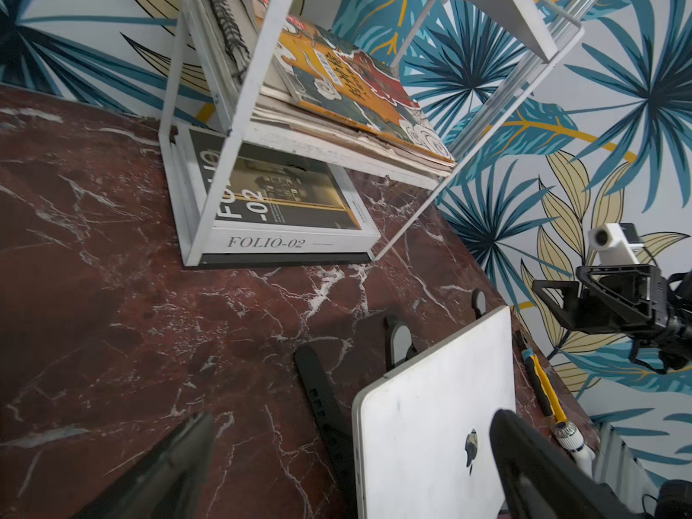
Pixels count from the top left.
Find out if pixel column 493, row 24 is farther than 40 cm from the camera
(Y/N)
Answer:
Y
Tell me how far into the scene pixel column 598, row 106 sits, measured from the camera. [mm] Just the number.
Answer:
646
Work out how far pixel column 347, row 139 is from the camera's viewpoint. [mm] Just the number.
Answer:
256
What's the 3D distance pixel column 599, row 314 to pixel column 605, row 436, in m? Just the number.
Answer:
0.425
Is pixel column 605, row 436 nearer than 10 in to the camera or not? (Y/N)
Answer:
N
